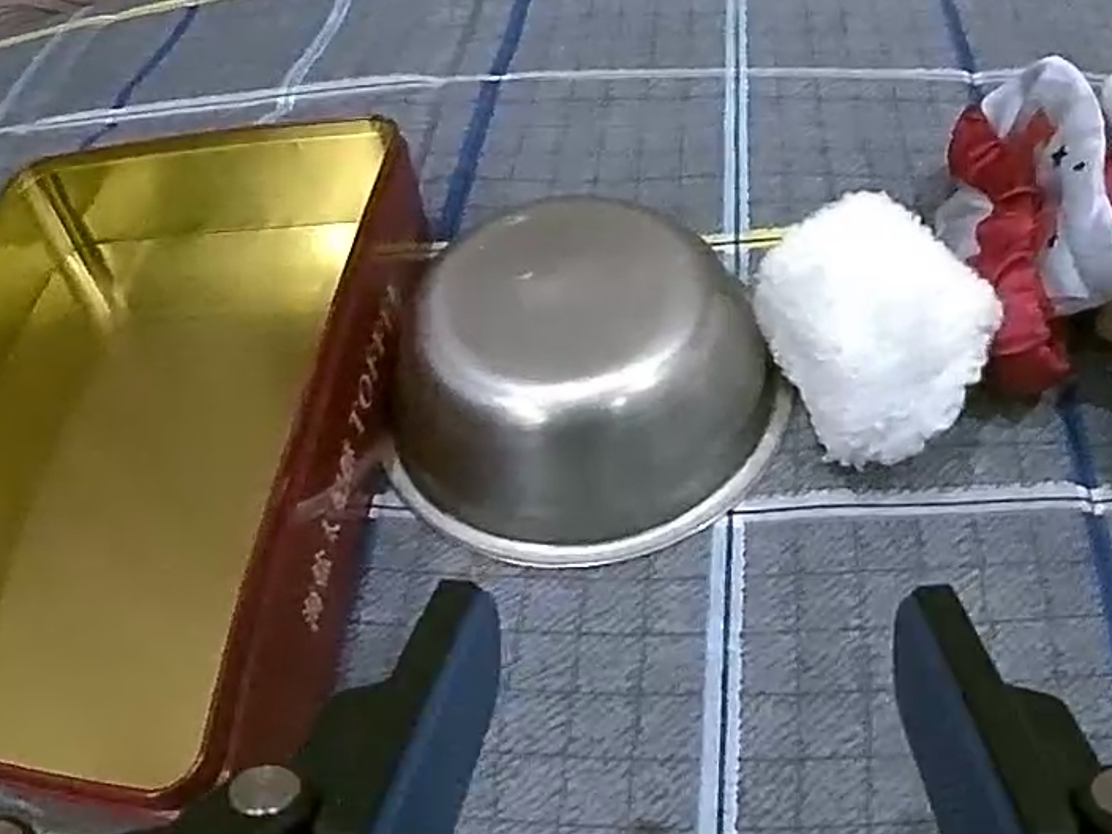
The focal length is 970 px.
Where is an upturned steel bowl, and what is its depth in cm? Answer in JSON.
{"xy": [577, 367], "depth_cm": 25.1}
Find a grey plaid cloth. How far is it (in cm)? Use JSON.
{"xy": [740, 11], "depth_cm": 44.7}
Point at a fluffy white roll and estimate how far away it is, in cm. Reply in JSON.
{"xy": [874, 323], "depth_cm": 25.0}
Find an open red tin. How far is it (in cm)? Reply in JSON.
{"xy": [79, 454], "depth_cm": 28.1}
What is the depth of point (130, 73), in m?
0.451
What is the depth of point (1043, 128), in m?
0.293
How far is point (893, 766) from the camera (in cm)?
21.1
